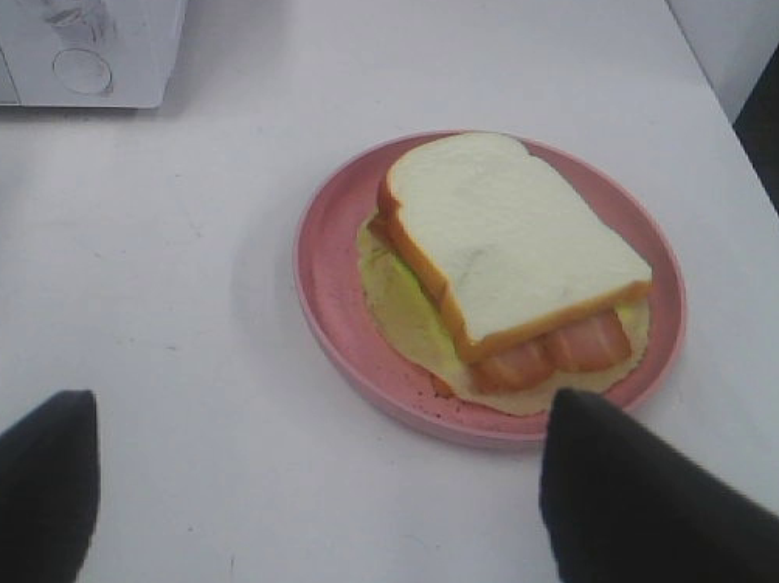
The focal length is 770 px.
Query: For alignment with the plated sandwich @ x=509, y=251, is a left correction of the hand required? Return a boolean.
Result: false
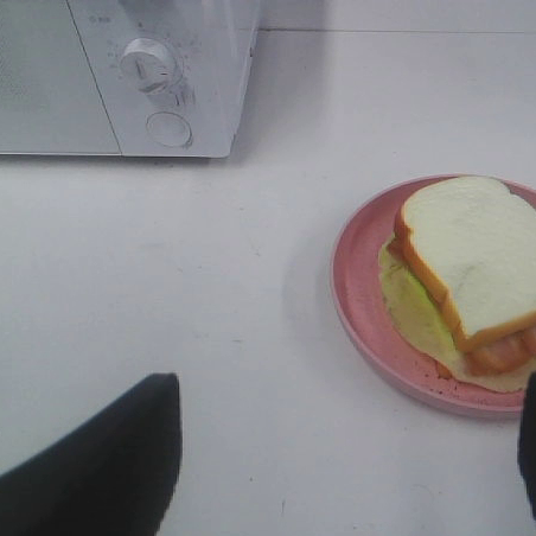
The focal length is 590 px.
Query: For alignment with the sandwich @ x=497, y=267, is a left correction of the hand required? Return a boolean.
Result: false
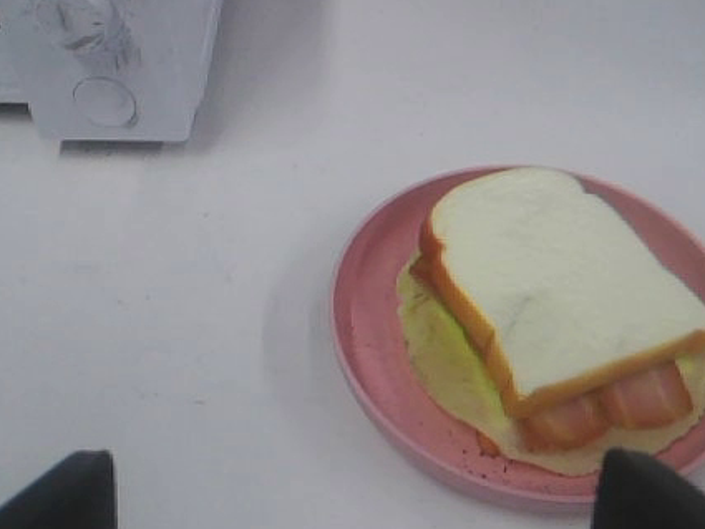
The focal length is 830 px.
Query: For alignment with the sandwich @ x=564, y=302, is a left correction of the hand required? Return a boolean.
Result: false
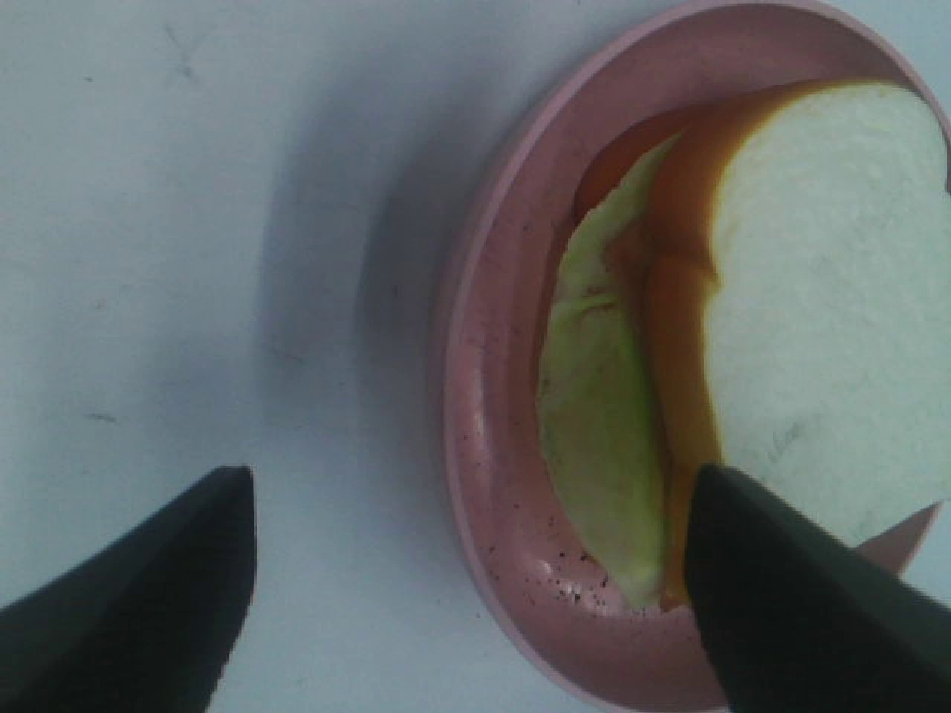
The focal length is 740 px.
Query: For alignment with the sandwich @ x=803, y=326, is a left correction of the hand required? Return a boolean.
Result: false
